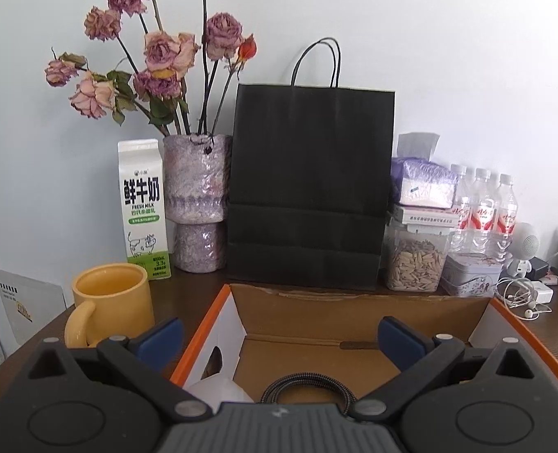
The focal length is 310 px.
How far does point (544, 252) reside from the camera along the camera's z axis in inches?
21.48

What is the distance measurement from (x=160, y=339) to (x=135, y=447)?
73 millimetres

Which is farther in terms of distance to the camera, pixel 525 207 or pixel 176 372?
pixel 525 207

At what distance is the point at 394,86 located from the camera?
0.513m

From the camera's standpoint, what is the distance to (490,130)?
504 mm

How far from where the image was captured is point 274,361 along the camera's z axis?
0.306 meters

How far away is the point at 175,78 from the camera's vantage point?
377mm

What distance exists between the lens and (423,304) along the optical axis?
316 mm

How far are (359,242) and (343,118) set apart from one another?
19.6 cm

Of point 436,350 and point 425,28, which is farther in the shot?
point 425,28

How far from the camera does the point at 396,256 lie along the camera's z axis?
0.475m

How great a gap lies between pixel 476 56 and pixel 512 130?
0.175m

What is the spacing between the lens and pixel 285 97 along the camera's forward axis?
45.5 centimetres

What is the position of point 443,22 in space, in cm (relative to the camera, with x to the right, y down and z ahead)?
(33.7, -43.0, 46.0)

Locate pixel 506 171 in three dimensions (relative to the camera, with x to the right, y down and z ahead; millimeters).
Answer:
(490, -128, 519)

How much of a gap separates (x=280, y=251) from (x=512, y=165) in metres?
0.536

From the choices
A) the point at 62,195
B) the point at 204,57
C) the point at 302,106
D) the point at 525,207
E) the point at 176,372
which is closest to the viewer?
the point at 176,372
